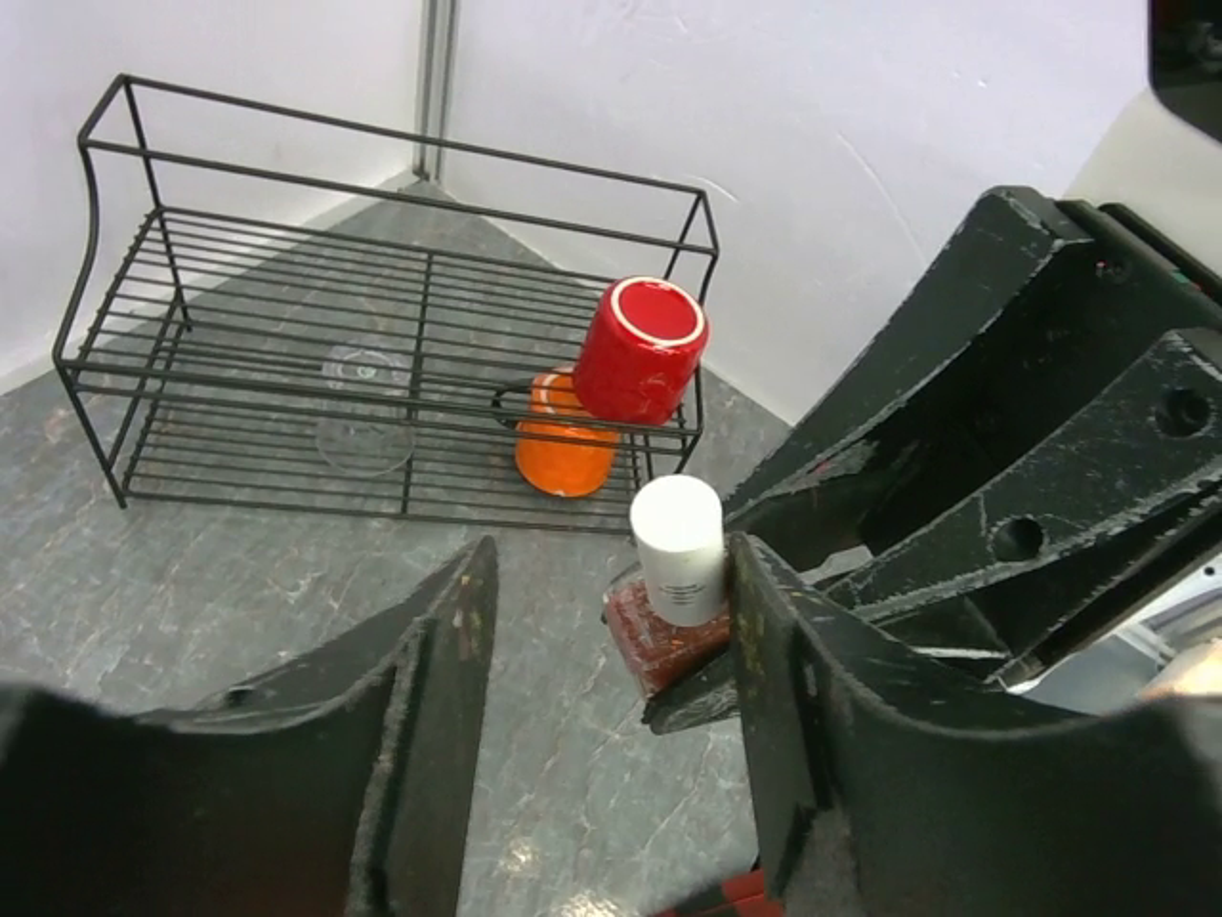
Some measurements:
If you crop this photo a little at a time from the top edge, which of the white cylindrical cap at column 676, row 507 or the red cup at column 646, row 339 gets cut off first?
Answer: The red cup
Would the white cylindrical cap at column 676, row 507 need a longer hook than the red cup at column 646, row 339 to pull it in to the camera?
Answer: No
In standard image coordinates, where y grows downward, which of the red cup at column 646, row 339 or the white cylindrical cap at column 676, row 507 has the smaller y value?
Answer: The red cup
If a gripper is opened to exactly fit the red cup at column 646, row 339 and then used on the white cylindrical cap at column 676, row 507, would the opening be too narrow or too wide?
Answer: Too wide
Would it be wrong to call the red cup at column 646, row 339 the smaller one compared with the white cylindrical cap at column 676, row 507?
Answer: Yes
